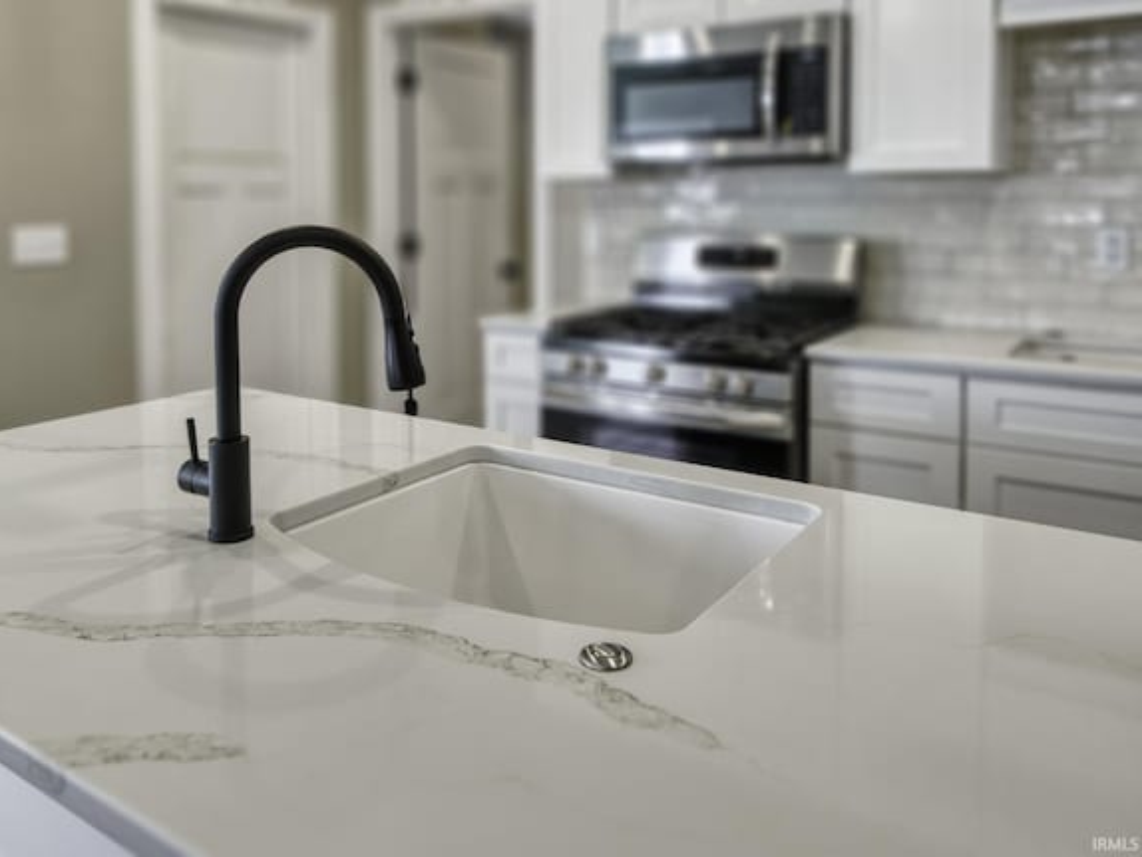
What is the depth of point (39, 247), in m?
3.660
